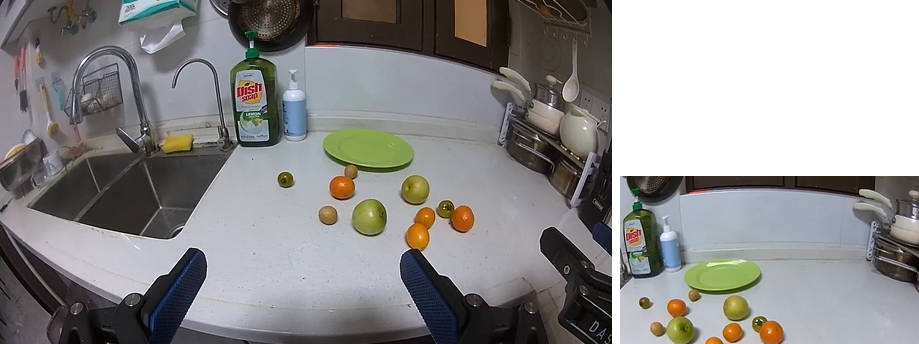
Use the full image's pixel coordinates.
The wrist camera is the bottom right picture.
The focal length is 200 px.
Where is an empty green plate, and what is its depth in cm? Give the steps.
Position in the image: (722, 274)
Edges: (684, 281), (760, 270)
Span in the image = √((760 − 684)² + (281 − 270)²) = 77 px
True span ≈ 21.9 cm
Distance from the camera = focal length × true span / span in the image = 200 × 21.9 / 77 = 56.9 cm
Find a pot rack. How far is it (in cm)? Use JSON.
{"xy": [913, 250], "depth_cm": 47.9}
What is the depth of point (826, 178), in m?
0.663
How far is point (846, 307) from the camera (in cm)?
44.0
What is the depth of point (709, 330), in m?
0.369
